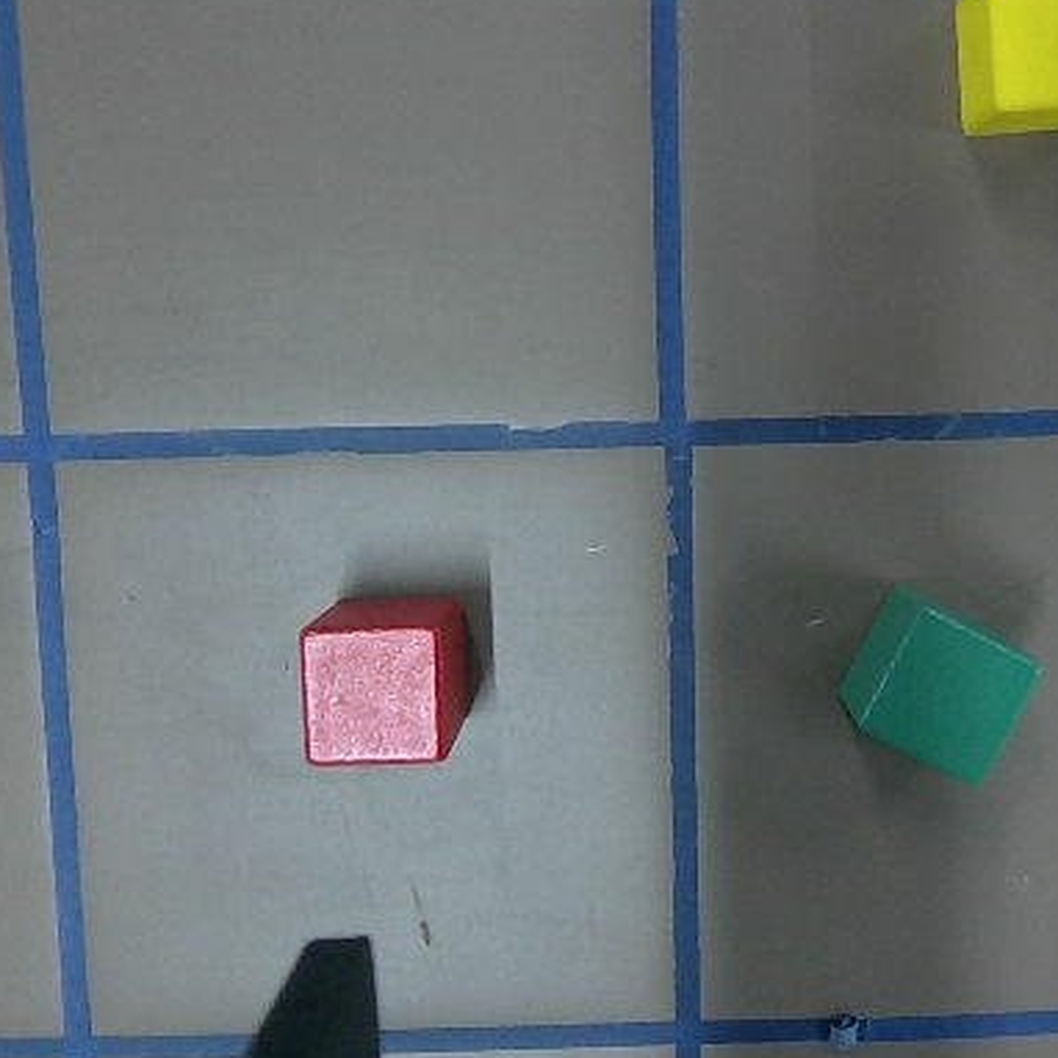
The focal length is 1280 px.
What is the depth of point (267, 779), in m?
0.497
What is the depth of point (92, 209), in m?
0.471
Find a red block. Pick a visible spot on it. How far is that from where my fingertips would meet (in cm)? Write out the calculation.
Where the fingertips would meet: pixel (757, 958), depth ≈ 16.0 cm
Red block: pixel (383, 660), depth ≈ 44.0 cm
Ahead = object depth − fingertip depth = 44.0 − 16.0 = 28.0 cm
Right of the fingertips ≈ -10.7 cm
Down from the fingertips ≈ -0.2 cm
Distance = √(ahead² + right² + down²) = √(28.0² + (-10.7)² + (-0.2)²) = 30.0 cm
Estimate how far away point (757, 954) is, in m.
0.507
